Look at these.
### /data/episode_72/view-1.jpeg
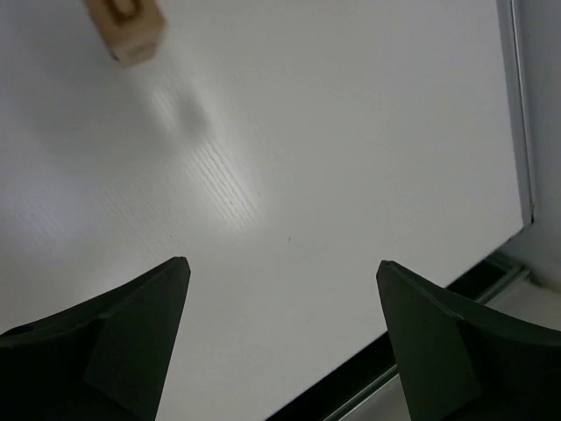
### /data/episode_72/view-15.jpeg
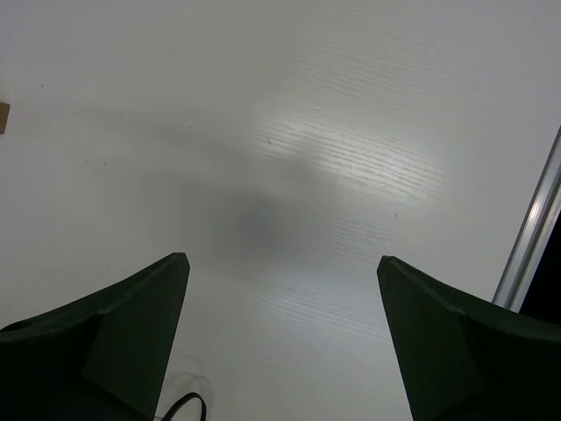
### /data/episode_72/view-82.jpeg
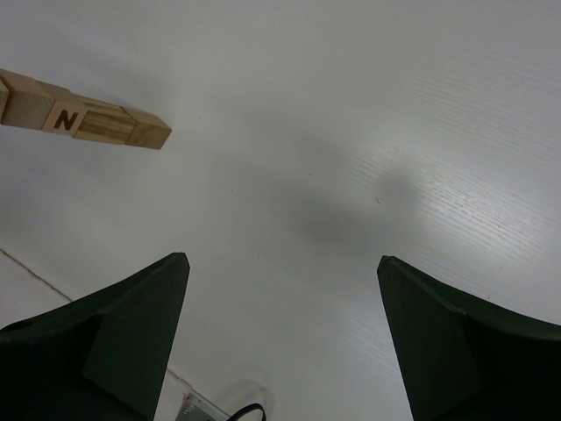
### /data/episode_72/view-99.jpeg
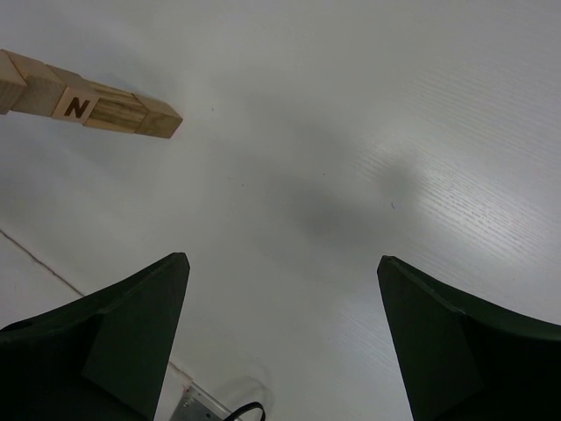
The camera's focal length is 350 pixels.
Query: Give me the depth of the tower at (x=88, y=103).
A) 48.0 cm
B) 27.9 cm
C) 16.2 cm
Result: B)
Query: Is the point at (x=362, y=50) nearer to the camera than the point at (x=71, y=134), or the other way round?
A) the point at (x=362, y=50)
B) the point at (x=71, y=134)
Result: A)
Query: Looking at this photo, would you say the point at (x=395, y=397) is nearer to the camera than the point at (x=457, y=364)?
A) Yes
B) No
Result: B)
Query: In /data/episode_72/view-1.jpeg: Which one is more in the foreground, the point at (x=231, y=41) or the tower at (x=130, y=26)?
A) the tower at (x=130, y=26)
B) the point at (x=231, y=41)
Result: A)
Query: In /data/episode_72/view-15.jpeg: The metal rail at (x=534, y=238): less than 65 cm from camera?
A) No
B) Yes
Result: B)
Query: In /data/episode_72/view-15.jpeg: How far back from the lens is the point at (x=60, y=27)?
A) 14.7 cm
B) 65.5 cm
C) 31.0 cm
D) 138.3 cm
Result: C)
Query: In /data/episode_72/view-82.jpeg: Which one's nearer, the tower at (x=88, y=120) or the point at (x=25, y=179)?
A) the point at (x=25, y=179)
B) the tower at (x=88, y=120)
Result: B)
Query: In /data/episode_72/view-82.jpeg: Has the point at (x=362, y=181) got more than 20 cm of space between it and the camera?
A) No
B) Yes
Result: B)
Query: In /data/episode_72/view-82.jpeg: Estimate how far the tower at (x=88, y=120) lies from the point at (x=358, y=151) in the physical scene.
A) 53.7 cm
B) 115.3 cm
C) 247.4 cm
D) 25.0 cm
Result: D)
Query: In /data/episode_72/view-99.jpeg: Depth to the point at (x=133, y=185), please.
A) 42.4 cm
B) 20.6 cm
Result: A)
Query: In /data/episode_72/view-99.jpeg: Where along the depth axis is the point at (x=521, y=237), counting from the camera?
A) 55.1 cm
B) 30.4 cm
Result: B)
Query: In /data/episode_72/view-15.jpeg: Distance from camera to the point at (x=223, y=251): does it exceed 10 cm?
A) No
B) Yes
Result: B)
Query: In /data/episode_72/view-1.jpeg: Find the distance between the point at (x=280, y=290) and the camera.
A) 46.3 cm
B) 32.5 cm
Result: A)
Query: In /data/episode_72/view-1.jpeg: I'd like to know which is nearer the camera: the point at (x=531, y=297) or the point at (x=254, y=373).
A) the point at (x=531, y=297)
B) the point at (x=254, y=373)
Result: B)
